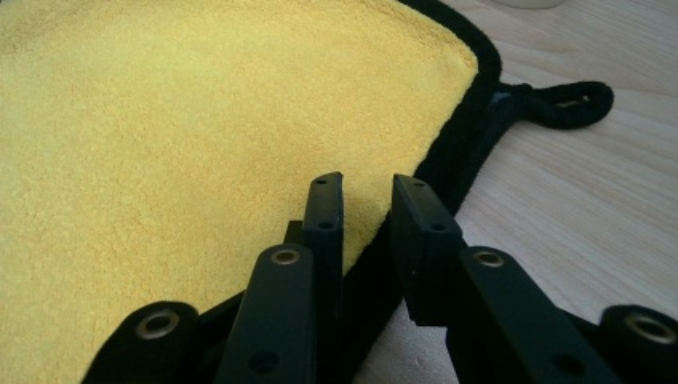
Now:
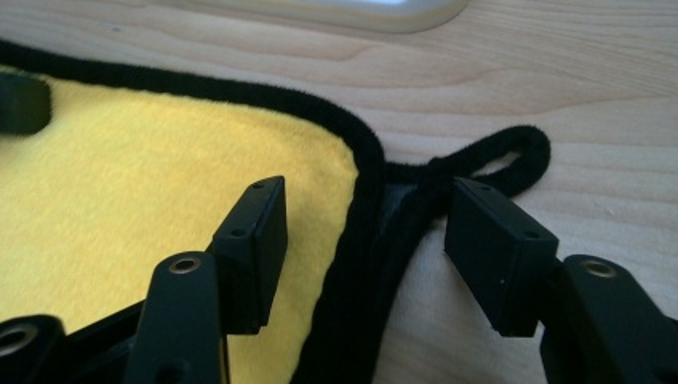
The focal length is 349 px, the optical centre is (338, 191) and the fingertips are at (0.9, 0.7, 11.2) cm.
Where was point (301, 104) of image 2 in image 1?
[442, 12]
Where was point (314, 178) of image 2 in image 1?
[438, 67]
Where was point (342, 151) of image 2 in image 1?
[468, 55]
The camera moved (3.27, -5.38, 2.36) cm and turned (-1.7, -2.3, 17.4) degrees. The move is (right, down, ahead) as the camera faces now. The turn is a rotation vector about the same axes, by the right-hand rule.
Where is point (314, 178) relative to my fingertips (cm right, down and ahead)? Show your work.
Same point in image 1: (438, 67)
Lens distortion: small
With the camera's turn undone = (438, 67) rotated by (1.7, 2.3, -17.4) degrees = (410, 27)
Parallax in y = 27 − 178 = -151 px
Pixels from centre = 27 − 191 = -164 px
Depth = (focal length × move down − pixels from centre × move ahead) ÷ parallax = (349 × (-5.38) − (-164) × 2.36) ÷ (-151) = (-1877.62 − (-387.04)) ÷ (-151) = -1490.58 ÷ (-151) = 9.9 cm
Right of the camera = (x − centre x) × depth ÷ focal length = (314 − 338) × 9.9 ÷ 349 = -0.7 cm
Down from the camera = (y − centre y) × depth ÷ focal length = (178 − 191) × 9.9 ÷ 349 = -0.4 cm
Offset = (right, down, depth) − fingertips = (-0.7, -0.4, 9.9) − (0.9, 0.7, 11.2) = (-1.6, -1.1, -1.3) cm
Between the fingers? maybe
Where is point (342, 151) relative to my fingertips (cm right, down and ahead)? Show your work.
Same point in image 1: (468, 55)
Lens distortion: small
With the camera's turn undone = (468, 55) rotated by (1.7, 2.3, -17.4) degrees = (436, 5)
Parallax in y = 5 − 151 = -146 px
Pixels from centre = 5 − 191 = -186 px
Depth = (focal length × move down − pixels from centre × move ahead) ÷ parallax = (349 × (-5.38) − (-186) × 2.36) ÷ (-146) = (-1877.62 − (-438.96)) ÷ (-146) = -1438.66 ÷ (-146) = 9.9 cm
Right of the camera = (x − centre x) × depth ÷ focal length = (342 − 338) × 9.9 ÷ 349 = 0.1 cm
Down from the camera = (y − centre y) × depth ÷ focal length = (151 − 191) × 9.9 ÷ 349 = -1.1 cm
Offset = (right, down, depth) − fingertips = (0.1, -1.1, 9.9) − (0.9, 0.7, 11.2) = (-0.8, -1.8, -1.3) cm
Between the fingers? no
